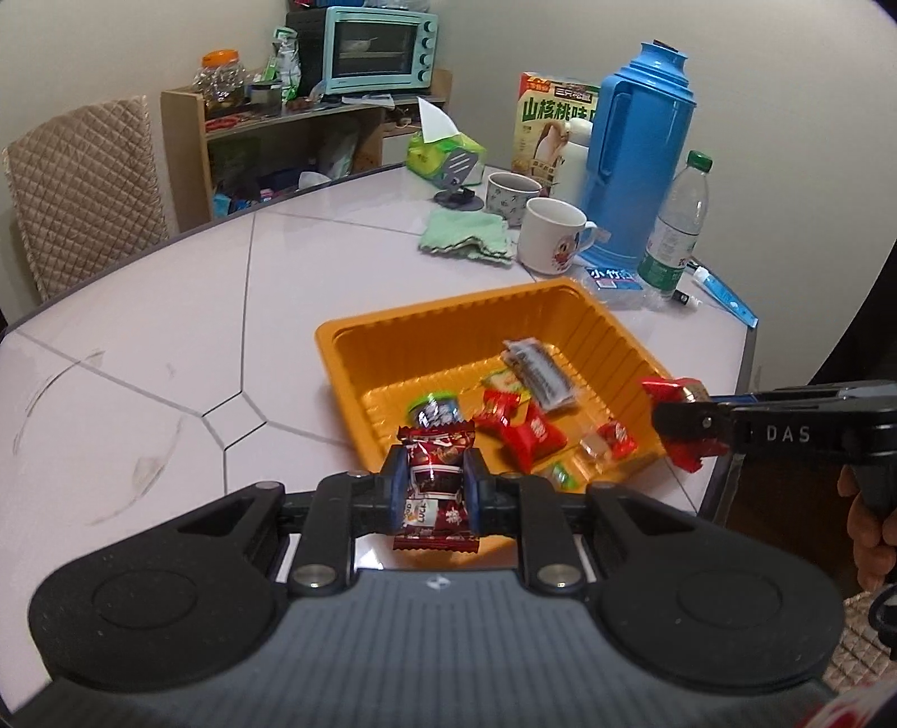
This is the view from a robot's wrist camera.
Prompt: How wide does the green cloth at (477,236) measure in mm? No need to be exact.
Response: 114

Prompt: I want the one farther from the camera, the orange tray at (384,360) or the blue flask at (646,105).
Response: blue flask

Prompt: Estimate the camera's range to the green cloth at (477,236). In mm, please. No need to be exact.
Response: 539

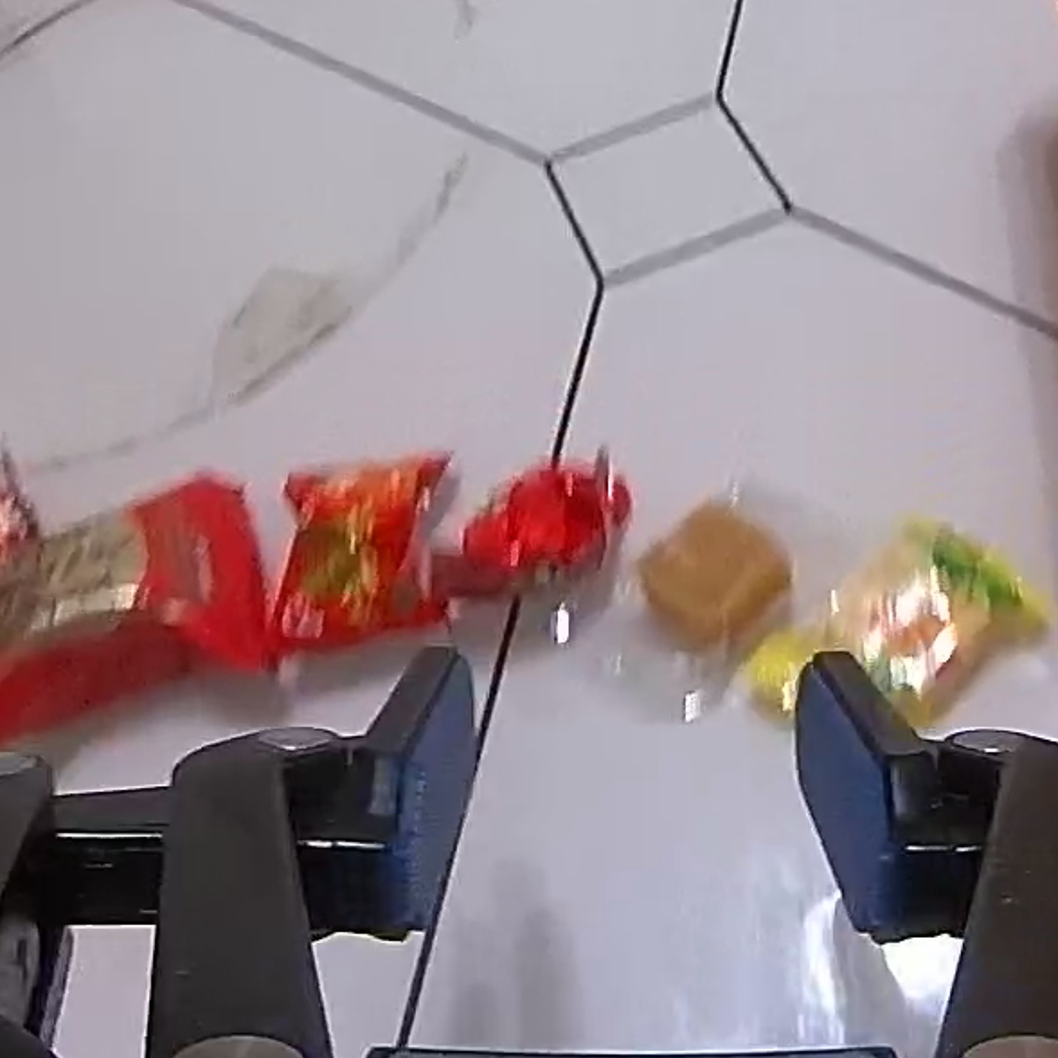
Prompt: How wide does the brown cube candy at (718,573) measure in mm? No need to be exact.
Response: 24

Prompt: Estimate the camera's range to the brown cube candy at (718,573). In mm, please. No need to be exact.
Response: 225

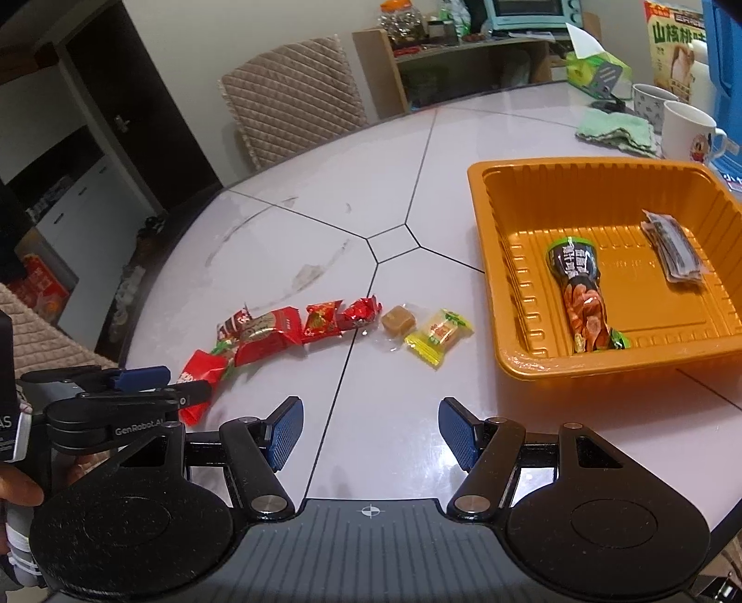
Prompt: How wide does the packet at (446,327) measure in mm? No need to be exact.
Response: 26

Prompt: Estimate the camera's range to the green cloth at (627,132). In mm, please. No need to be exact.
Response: 325

